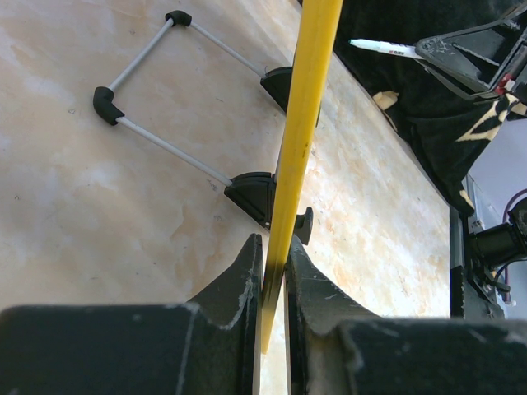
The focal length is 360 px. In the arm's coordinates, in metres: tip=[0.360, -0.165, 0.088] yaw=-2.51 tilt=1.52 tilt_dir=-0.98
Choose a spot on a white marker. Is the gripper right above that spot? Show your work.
White marker: at (382, 47)
Spot straight below the gripper: (183, 299)
Offset right in the image ≈ 0.126 m
Offset up in the image ≈ 0.262 m
Image right, in the arm's axes = (cos(yaw), sin(yaw)) = (cos(-2.51), sin(-2.51)) = (-0.807, -0.590)
Image up, in the arm's axes = (-sin(yaw), cos(yaw)) = (0.590, -0.807)
Move = offset right × image right + offset up × image up = 0.126 × (-0.807, -0.590) + 0.262 × (0.590, -0.807) = (0.053, -0.286) m
New position = tip + move = (0.360, -0.165) + (0.053, -0.286) = (0.413, -0.451) m
Distance to move = √(0.053² + (-0.286)²) = 0.291 m
Lined up (within 0.02 m)? 0.291 ≥ 0.02, so no
